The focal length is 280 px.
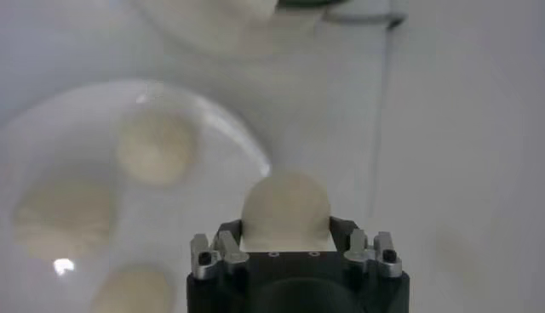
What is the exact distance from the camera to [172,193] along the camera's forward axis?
0.331 m

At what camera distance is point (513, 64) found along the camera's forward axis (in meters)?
0.312

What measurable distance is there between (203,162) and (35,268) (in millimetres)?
195

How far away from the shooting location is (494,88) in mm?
325

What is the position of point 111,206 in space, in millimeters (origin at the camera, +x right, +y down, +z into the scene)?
(-178, 49, 304)

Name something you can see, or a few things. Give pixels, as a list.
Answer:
- bun [285,208]

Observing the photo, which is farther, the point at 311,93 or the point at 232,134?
the point at 311,93

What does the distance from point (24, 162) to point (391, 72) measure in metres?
0.506

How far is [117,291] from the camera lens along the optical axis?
11.93 inches

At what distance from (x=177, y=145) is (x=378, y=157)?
316mm

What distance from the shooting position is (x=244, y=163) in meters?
0.354

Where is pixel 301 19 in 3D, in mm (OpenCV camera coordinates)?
(39, -211, 416)

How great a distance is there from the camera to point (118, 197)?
0.307m

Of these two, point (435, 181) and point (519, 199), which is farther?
point (435, 181)

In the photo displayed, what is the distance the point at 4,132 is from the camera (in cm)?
25.6

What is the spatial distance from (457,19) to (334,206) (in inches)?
12.28

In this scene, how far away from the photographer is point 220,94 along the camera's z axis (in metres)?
0.363

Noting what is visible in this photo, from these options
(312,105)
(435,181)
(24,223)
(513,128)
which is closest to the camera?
(24,223)
